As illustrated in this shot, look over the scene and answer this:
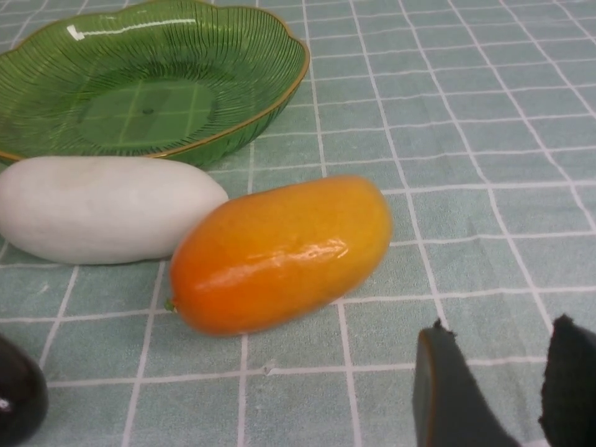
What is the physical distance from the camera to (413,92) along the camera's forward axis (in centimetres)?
44.3

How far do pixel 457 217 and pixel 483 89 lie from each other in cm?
15.6

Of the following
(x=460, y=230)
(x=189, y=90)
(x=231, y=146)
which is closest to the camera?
(x=460, y=230)

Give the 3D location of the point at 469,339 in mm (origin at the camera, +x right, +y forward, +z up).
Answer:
(80, 266, -55)

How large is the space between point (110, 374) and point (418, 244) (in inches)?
6.85

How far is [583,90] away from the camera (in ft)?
1.411

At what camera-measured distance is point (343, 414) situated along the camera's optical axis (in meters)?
0.239

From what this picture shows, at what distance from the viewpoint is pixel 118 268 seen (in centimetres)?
31.0

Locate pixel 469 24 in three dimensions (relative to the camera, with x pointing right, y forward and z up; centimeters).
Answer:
(15.8, 53.2, 18.4)

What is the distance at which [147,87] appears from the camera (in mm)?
461

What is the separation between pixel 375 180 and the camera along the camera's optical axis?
36.0cm

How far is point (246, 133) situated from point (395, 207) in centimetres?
10.5

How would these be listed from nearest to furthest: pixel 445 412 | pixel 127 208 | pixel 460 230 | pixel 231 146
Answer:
pixel 445 412 → pixel 127 208 → pixel 460 230 → pixel 231 146

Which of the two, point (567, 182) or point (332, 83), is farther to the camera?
point (332, 83)

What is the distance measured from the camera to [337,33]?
536 millimetres

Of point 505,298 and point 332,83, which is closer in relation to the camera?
point 505,298

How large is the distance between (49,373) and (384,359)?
0.514 feet

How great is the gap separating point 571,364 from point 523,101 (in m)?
0.357

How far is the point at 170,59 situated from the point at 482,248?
31.5 centimetres

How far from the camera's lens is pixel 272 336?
270 millimetres

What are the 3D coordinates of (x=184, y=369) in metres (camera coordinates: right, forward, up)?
(-0.052, 0.259, -0.068)

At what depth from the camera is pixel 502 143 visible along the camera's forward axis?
38.4 cm

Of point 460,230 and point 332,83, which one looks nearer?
point 460,230
